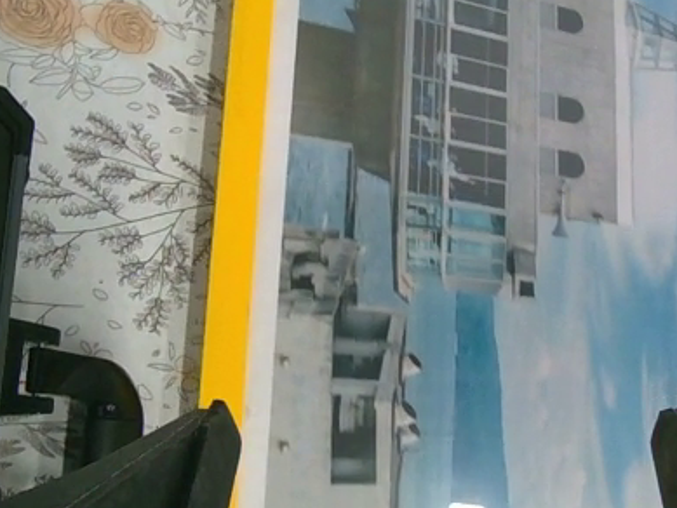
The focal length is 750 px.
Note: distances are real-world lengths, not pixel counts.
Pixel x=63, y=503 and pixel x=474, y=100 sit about 41.9 cm from each other.
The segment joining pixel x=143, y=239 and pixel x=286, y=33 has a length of 14.5 cm.
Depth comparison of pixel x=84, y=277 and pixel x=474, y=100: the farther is pixel x=474, y=100.
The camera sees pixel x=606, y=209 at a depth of 47.5 cm.
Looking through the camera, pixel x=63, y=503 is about 9.6 cm away.
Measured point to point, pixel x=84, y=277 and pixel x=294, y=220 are 11.2 cm apart.
